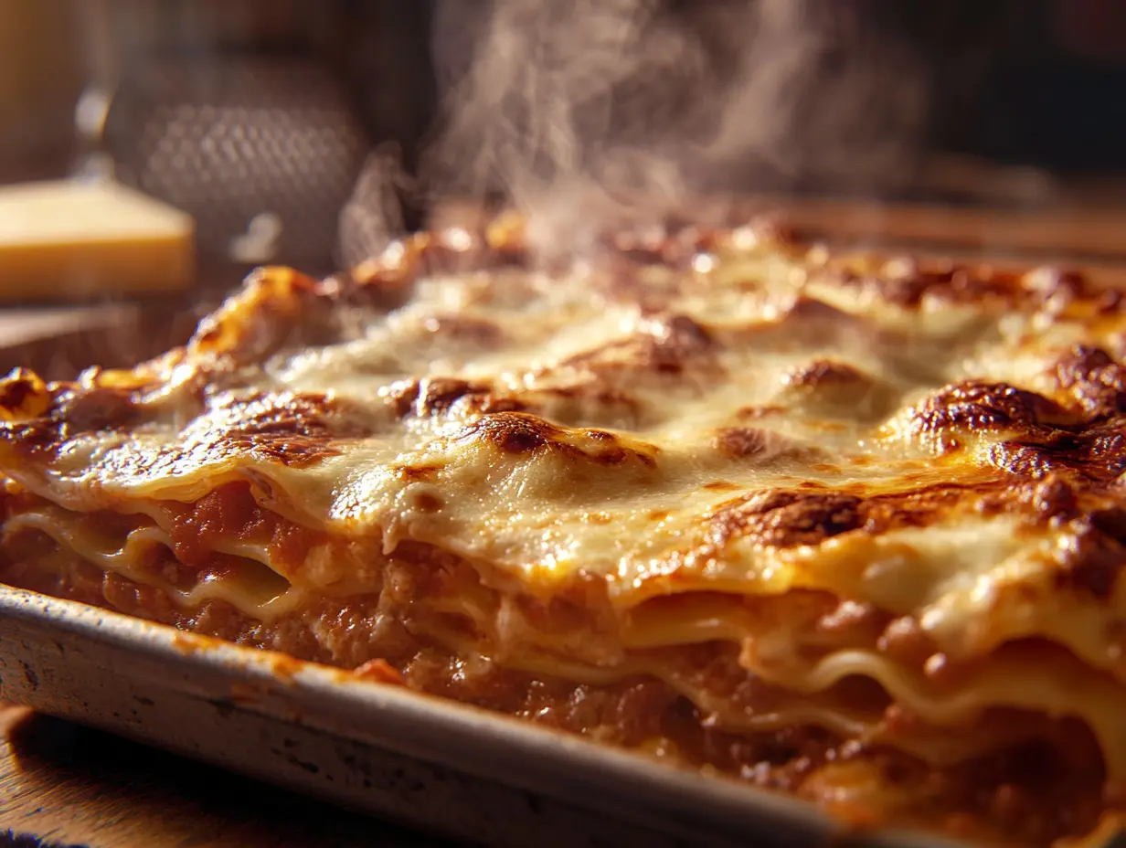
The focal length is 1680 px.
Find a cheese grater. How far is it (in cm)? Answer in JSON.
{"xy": [240, 152], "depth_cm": 71.0}
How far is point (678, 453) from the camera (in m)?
0.379
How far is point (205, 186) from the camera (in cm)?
71.6
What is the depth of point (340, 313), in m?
0.462
